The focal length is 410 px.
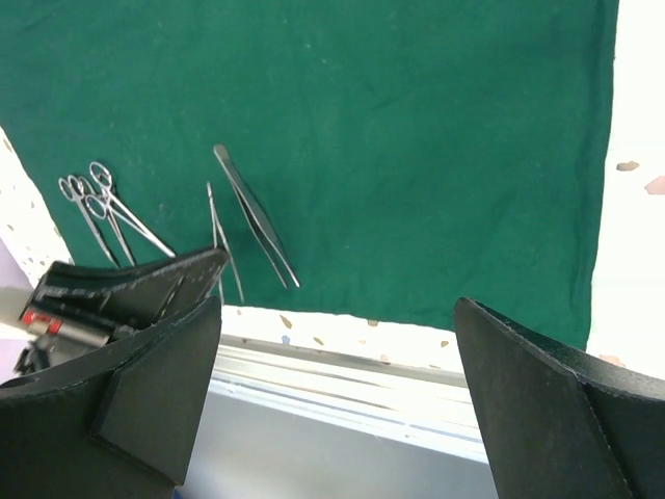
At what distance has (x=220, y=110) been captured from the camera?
32.1 cm

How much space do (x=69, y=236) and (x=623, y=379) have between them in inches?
24.34

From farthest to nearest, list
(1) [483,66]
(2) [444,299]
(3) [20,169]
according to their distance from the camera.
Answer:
(3) [20,169] > (2) [444,299] > (1) [483,66]

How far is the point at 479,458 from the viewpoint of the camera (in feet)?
1.252

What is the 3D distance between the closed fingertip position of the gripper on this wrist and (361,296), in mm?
200

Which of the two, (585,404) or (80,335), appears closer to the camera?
(585,404)

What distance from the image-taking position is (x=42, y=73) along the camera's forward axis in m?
0.396

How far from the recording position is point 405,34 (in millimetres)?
235

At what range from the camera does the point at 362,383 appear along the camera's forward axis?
0.409m

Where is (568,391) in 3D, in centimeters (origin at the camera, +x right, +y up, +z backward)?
(4.2, -2.5, -7.4)

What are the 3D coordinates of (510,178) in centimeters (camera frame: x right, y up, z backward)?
(10.3, 4.7, -24.7)

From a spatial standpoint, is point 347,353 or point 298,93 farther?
point 347,353

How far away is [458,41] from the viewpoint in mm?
224

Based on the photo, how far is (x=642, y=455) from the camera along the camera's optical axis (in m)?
0.059

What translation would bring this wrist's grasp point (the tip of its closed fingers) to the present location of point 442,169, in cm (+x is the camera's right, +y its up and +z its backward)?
(6.7, 7.3, -11.4)

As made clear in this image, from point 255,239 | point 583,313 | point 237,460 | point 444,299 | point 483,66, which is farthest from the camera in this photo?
point 237,460

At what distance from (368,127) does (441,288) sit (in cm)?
12.9

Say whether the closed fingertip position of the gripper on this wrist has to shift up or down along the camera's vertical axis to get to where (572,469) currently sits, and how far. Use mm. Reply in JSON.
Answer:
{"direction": "down", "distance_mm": 21}

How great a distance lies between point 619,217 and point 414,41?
0.157 metres

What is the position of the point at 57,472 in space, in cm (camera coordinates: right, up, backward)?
(-4.6, -3.5, -6.6)

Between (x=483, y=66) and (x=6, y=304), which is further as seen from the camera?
(x=6, y=304)

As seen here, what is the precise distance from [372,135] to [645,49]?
0.149m

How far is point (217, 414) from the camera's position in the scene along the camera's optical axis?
590mm

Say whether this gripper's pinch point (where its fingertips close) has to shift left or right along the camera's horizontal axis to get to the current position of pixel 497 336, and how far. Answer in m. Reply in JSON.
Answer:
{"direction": "right", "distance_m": 0.043}

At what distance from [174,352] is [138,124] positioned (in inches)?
13.11

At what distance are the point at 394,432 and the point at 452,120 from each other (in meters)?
0.319

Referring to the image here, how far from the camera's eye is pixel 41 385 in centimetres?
6.9
